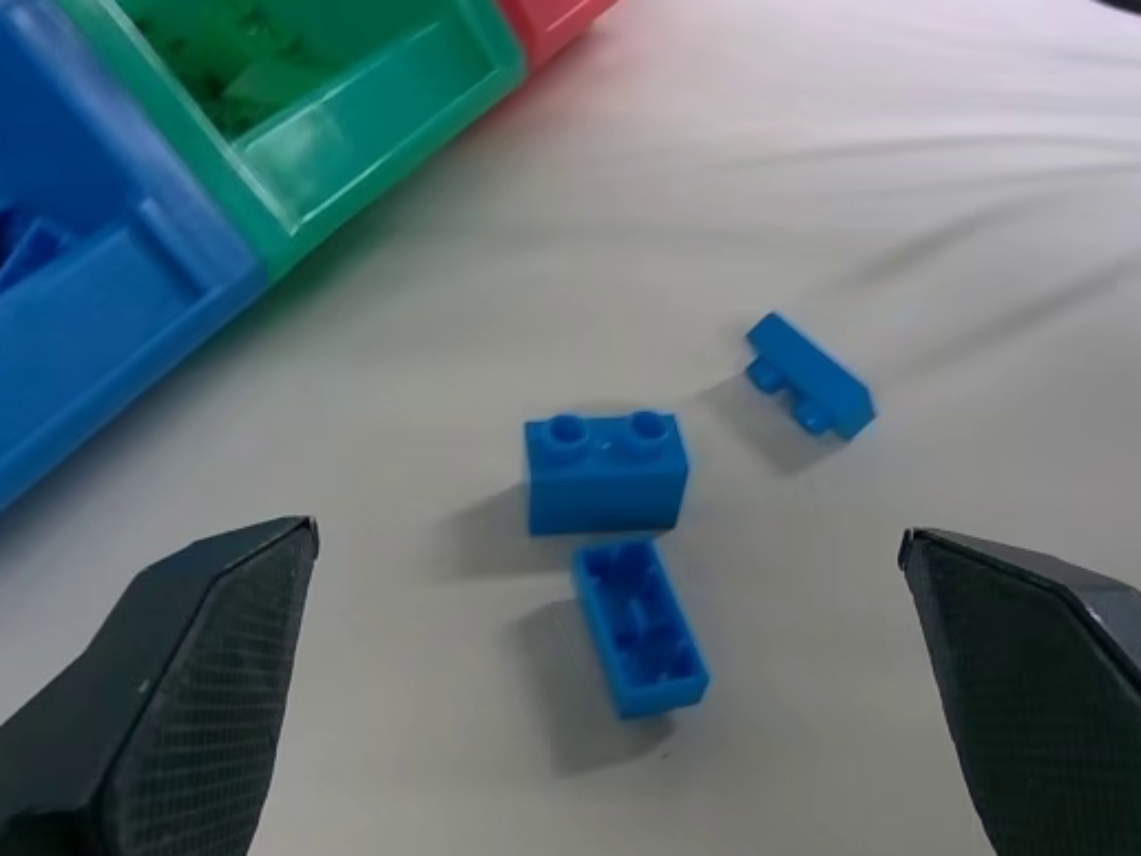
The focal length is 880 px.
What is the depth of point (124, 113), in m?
0.181
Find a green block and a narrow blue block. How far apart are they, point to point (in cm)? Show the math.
Green block: at (357, 69), depth ≈ 23.3 cm
Narrow blue block: at (655, 673), depth ≈ 15.9 cm
Offset across the image ≈ 16.4 cm
Depth offset = 23.3 - 15.9 = 7.4 cm
Straight-line distance = √(offset across the image² + depth offset²) = √(16.4² + 7.4²) = 18.0 cm
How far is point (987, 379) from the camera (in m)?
0.223
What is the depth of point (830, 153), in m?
0.286
